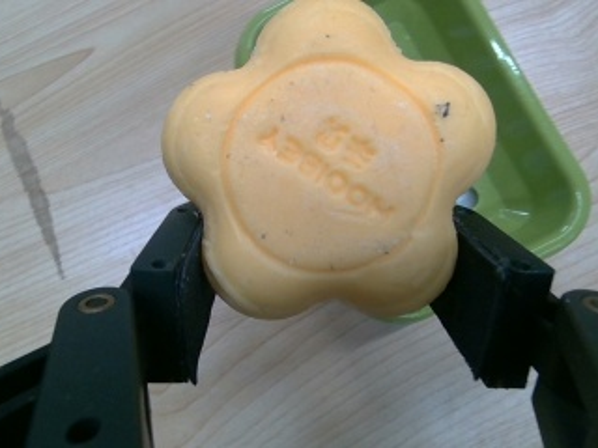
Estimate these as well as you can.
Input: Where in the image do you see an orange soap, and how far from the camera (in mm)?
Output: (329, 159), 69 mm
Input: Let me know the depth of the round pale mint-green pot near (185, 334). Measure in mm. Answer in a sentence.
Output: I don't see the round pale mint-green pot anywhere in the frame.
